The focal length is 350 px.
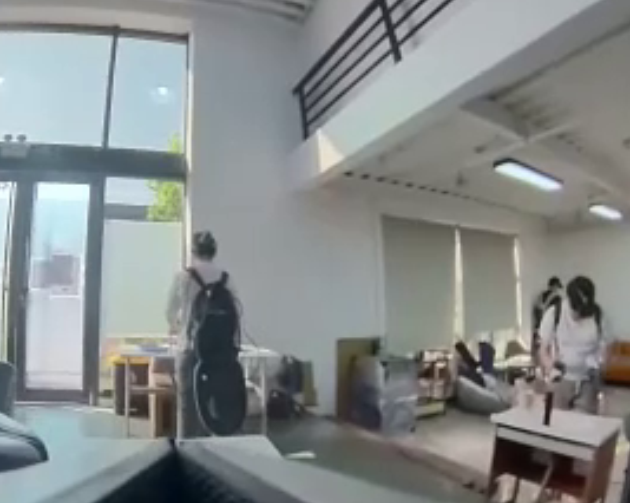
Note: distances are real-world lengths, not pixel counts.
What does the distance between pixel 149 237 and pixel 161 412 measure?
72.74 inches

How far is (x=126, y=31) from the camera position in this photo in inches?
142.11

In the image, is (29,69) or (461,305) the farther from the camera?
(461,305)

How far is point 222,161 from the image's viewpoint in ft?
12.139

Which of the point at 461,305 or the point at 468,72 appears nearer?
the point at 468,72

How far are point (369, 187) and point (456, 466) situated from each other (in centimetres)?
315.1

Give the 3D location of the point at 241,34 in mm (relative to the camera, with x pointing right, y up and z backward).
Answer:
(-761, 2769, -4118)

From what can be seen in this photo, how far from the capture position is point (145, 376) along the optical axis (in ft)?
9.056

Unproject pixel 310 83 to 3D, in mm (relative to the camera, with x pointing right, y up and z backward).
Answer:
(26, 1955, -4093)

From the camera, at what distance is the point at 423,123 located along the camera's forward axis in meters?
2.732

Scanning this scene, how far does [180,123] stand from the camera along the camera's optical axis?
380.4 centimetres

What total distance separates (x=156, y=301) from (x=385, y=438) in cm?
264.9

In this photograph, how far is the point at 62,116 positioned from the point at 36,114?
30.3 cm

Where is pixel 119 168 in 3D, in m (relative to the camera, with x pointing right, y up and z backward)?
(-2.026, 0.924, -3.337)

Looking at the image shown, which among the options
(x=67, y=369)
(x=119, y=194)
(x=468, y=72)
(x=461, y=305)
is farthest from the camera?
(x=461, y=305)

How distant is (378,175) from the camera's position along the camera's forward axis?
14.324ft

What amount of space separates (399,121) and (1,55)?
4341 mm

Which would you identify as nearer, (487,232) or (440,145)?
(440,145)

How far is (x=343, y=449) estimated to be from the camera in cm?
276.7

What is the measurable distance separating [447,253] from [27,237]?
206.70 inches

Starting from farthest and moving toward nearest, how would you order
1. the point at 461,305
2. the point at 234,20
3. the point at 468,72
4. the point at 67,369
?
the point at 461,305
the point at 234,20
the point at 67,369
the point at 468,72

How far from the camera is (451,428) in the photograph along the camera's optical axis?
149.95 inches

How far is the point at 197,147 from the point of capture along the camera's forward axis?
3.576 metres
